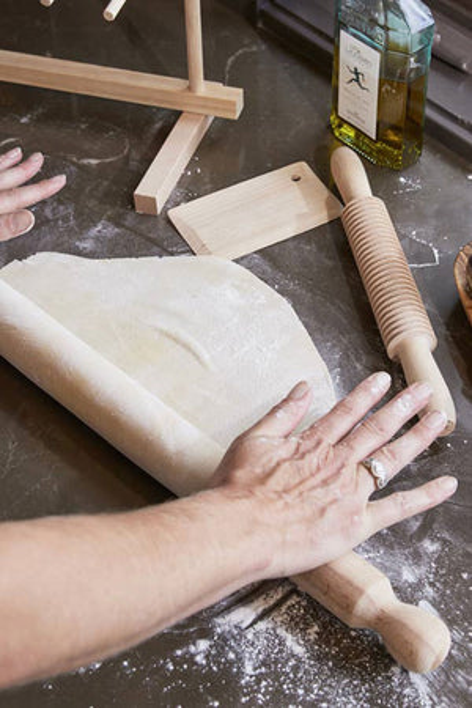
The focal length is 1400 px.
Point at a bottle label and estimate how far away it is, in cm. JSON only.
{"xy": [359, 84], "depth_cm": 144.3}
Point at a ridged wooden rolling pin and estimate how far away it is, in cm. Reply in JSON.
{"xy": [390, 280], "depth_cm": 134.5}
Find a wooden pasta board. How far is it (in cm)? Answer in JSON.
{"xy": [255, 213], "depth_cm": 146.4}
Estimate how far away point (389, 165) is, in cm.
150.6
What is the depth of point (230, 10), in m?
1.719
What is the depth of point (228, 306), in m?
1.359
